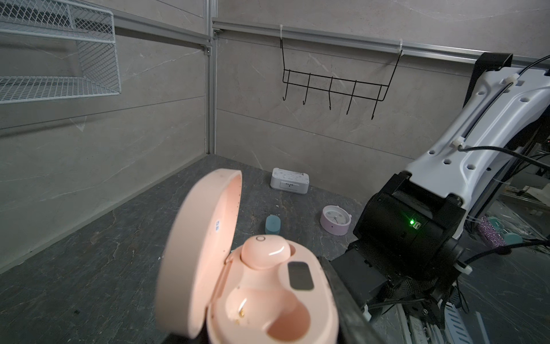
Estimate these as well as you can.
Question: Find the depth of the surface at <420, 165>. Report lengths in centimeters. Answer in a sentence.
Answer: The surface at <420, 165> sits about 20.4 cm away.

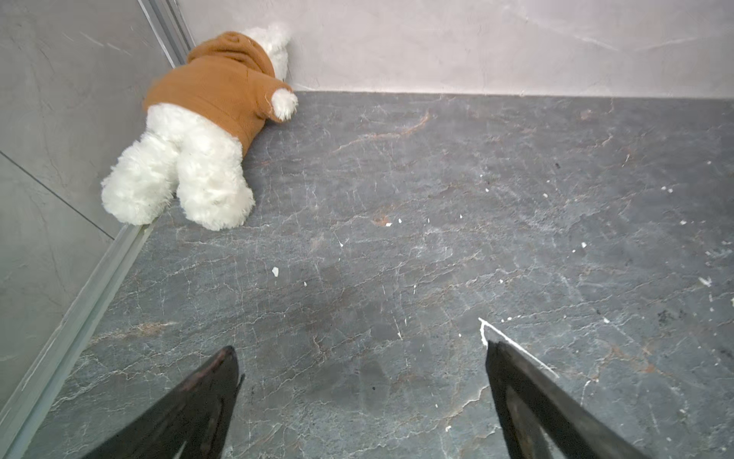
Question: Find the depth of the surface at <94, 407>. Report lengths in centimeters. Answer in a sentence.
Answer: The surface at <94, 407> sits about 19.2 cm away.

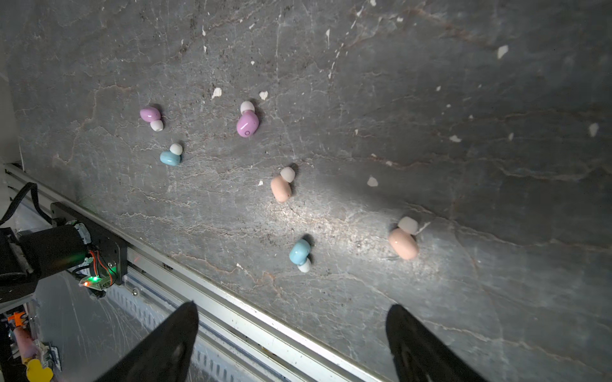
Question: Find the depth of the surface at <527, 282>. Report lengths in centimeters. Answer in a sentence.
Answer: The surface at <527, 282> sits about 13.4 cm away.

